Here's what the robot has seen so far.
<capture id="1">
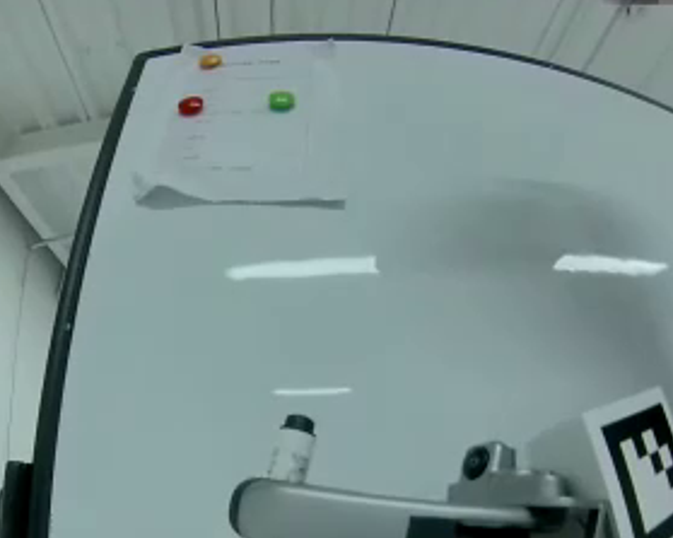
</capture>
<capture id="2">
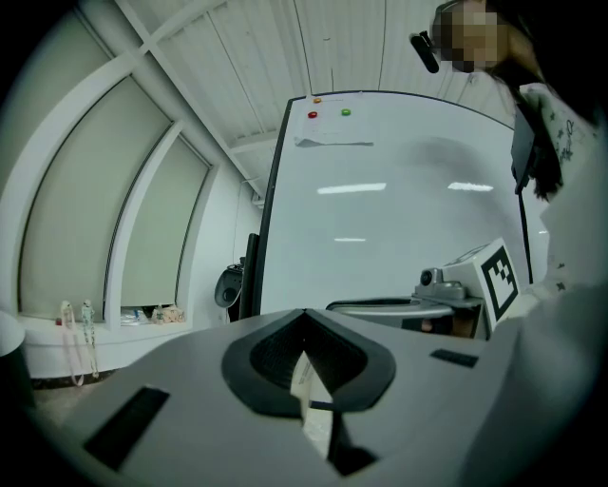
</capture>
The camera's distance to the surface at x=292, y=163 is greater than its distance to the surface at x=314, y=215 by 4.9 cm.
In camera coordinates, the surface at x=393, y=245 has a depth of 21.0 cm.
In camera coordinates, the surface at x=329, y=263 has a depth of 23.6 cm.
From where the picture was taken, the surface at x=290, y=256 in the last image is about 25.9 cm away.
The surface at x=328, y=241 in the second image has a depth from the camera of 24.5 cm.
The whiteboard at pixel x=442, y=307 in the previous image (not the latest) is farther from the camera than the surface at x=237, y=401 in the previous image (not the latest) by 4.4 cm.
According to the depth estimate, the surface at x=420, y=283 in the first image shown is 27.3 cm from the camera.
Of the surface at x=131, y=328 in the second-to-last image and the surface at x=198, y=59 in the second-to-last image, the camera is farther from the surface at x=198, y=59 in the second-to-last image.
